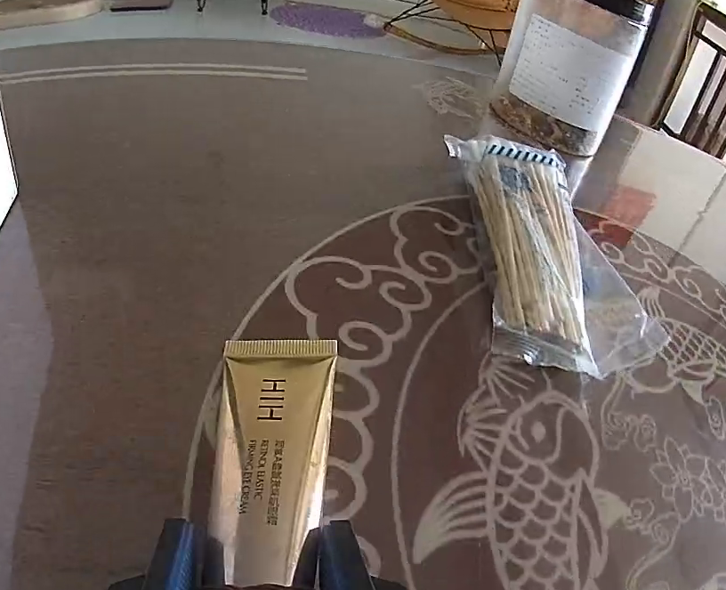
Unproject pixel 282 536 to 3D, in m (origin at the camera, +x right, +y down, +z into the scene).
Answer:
(-0.016, 0.050, 0.105)

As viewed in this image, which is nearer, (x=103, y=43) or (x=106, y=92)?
(x=106, y=92)

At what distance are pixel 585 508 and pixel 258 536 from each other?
0.339 ft

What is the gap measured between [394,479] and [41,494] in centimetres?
9.4

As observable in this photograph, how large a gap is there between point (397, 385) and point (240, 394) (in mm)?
54

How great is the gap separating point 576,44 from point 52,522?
1.194 ft

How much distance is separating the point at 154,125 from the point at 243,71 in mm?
94

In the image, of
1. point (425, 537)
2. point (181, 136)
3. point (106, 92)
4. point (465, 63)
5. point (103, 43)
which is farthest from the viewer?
point (465, 63)

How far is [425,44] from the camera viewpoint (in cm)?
208.5

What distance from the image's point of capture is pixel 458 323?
0.193 metres

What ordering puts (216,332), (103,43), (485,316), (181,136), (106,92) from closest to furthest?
(216,332), (485,316), (181,136), (106,92), (103,43)

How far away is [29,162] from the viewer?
0.705ft

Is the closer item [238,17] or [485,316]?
[485,316]

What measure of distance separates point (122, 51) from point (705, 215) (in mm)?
430

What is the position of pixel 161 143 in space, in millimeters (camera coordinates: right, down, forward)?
(-91, -74, 241)

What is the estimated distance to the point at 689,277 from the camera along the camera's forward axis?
0.275 metres

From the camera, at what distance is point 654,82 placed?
7.096 ft

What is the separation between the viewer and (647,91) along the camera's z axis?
87.24 inches

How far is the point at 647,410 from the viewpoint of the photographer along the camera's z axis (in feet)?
0.616

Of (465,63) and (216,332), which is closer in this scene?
(216,332)

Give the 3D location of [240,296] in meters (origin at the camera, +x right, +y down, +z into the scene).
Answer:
(-0.040, 0.000, 0.178)

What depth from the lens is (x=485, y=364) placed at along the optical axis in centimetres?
18.1

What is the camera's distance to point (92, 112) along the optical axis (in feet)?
0.838
